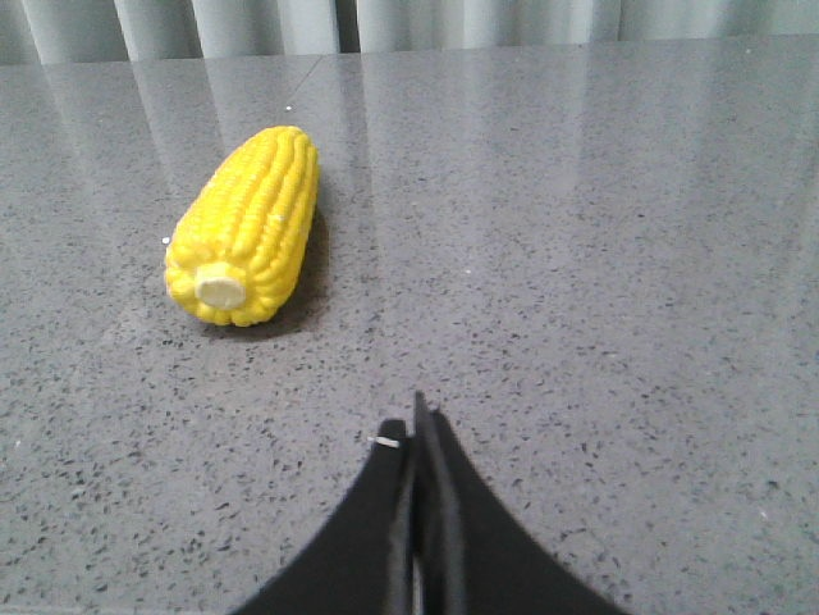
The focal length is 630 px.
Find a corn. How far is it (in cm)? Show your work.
Position in the image: (234, 255)
Edge pixels: (190, 207), (306, 240)
Size in pixels = sqrt((306 - 190)**2 + (240 - 207)**2) = 121 px
Real size ~ 4.8 cm
Distance from the camera = focal length * real size / size in pixels = 630 * 4.8 / 121 = 25.0 cm
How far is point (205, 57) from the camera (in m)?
0.710
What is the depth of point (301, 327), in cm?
25.5
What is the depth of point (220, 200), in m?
0.250
